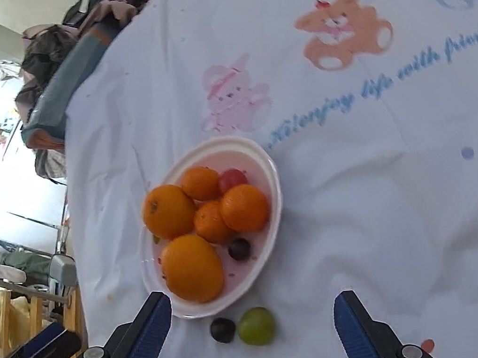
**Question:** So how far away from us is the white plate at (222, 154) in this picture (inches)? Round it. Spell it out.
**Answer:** Thirteen inches

